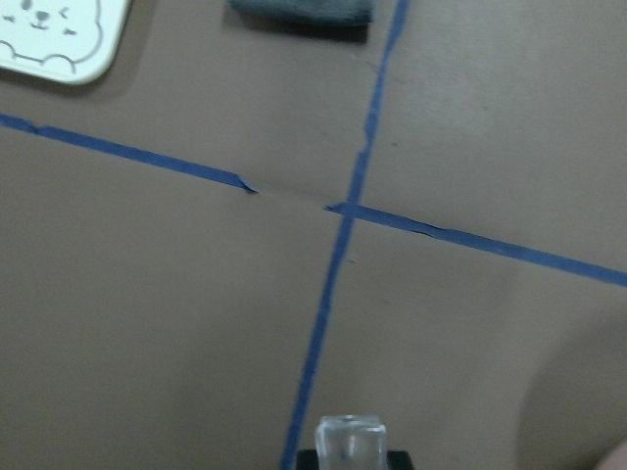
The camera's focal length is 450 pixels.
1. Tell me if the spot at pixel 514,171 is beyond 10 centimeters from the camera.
yes
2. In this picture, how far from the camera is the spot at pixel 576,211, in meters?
Its depth is about 0.333 meters.
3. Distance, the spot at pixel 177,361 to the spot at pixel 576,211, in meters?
Straight line: 0.317 meters.
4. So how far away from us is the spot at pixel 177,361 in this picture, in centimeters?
Its depth is about 34.3 centimeters.
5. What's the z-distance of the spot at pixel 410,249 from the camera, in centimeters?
33.9 centimeters from the camera.
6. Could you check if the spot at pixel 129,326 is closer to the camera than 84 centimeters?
yes
